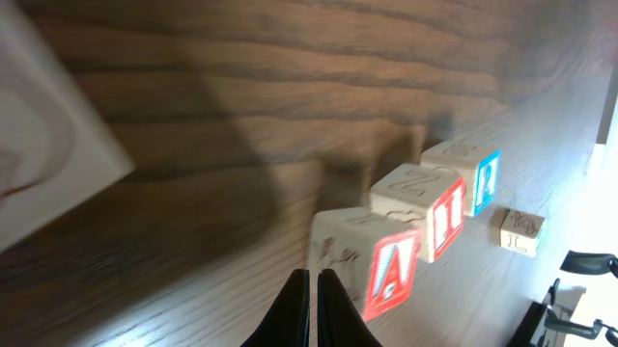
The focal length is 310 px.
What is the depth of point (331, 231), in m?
0.112
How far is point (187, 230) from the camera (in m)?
0.088
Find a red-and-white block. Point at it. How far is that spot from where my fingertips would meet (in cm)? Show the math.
Where the fingertips would meet: pixel (308, 285), depth ≈ 9.5 cm
Red-and-white block: pixel (417, 197), depth ≈ 12.7 cm
Ahead = object depth - fingertip depth = 12.7 - 9.5 = 3.2 cm
Right of the fingertips ≈ 4.4 cm
Down from the fingertips ≈ -2.4 cm
Distance = sqrt(ahead^2 + right^2 + down^2) = sqrt(3.2^2 + 4.4^2 + (-2.4)^2) = 5.9 cm
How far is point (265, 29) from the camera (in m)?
0.092
